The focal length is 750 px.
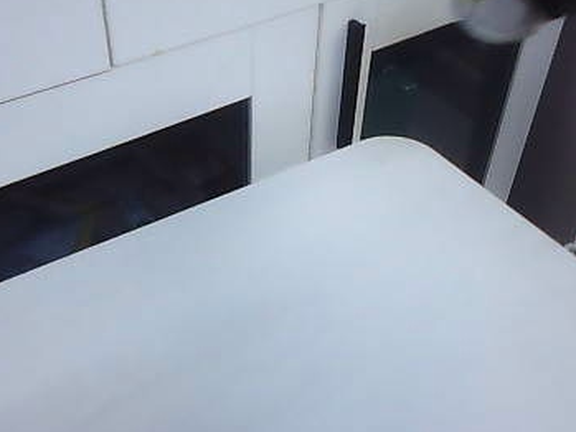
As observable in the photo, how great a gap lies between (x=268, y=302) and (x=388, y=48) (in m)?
0.33

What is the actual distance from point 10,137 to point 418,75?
447 millimetres

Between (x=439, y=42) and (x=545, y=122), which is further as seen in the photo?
(x=545, y=122)

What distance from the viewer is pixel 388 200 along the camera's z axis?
25.14 inches

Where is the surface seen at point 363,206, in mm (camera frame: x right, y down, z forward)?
(64, -8, 632)

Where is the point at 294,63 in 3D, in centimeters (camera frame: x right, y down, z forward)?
(0.6, -13.8, 67.2)

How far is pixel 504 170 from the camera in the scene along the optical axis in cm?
105.4

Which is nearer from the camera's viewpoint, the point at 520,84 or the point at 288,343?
the point at 288,343

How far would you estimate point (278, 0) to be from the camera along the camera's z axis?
2.021ft

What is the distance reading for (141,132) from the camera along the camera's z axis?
611mm

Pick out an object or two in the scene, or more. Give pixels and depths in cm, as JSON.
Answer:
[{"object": "white table", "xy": [350, 338], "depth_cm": 52.8}]

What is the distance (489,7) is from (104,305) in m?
0.33

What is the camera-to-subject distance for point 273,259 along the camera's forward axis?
58.1 centimetres

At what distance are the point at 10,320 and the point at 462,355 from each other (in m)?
0.31

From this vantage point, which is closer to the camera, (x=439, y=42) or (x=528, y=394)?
(x=528, y=394)

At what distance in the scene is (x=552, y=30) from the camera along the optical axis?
912 mm

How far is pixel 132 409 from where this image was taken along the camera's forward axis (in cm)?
48.1

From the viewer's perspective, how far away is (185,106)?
24.56 inches
